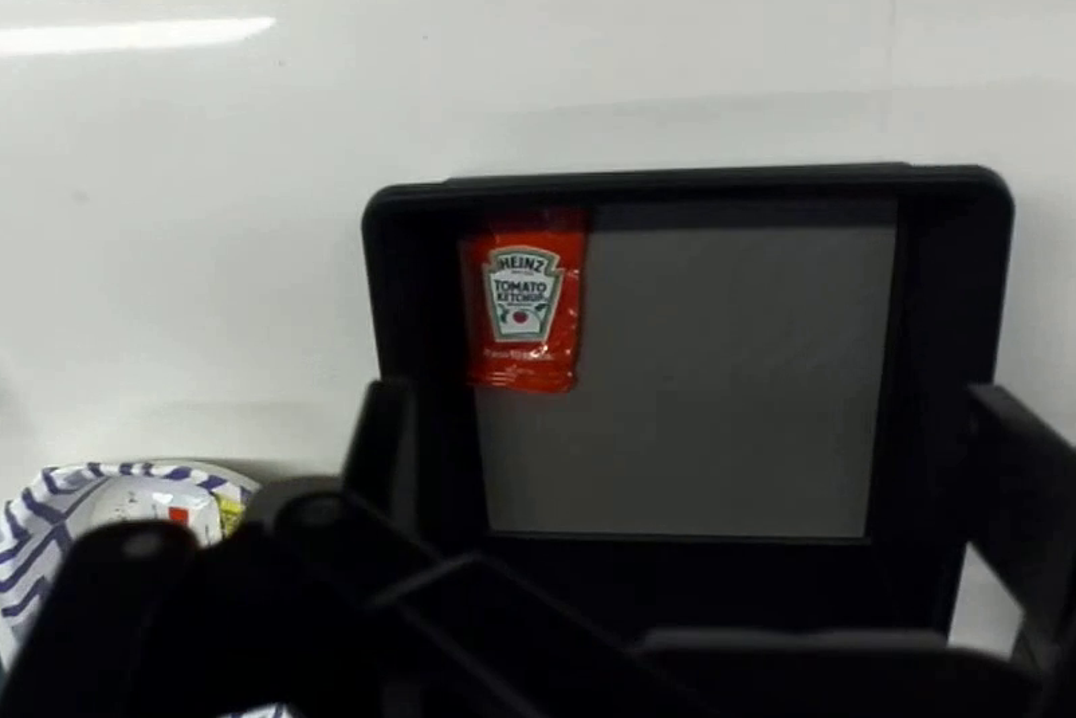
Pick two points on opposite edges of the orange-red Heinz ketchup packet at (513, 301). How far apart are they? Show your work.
Physical span ~ 3.8 cm
Edges: (468, 301), (580, 301)
Span in pixels = 580 - 468 = 112 px
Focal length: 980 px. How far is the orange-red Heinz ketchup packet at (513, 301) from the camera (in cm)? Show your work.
Depth = focal length * physical span / span in pixels = 980 * 3.8 / 112 = 33.2 cm
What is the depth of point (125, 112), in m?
0.324
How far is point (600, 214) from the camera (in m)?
0.315
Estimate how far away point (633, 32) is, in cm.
29.0
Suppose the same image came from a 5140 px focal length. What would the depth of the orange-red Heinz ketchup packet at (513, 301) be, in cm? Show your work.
Depth = focal length * physical span / span in pixels = 5140 * 3.8 / 112 = 174.4 cm
